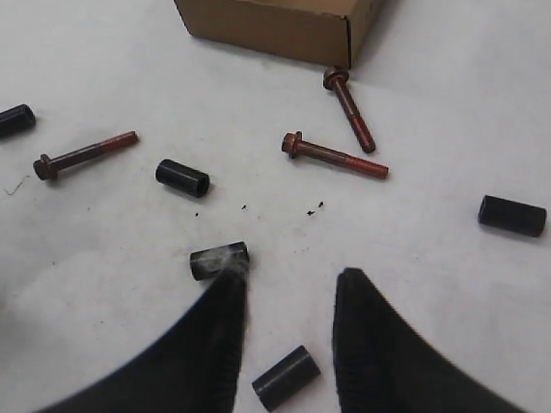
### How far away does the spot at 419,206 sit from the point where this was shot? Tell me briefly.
About 11.8 in from the camera.

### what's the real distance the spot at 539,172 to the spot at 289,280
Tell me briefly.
roughly 6.8 in

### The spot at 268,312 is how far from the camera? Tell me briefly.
Estimated at 11.3 in.

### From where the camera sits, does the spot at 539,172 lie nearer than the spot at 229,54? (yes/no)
Yes

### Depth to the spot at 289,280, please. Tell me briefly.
Somewhere near 11.6 in.

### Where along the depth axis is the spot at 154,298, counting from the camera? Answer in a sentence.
The spot at 154,298 sits about 11.9 in away.

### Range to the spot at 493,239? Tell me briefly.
11.1 in, roughly.

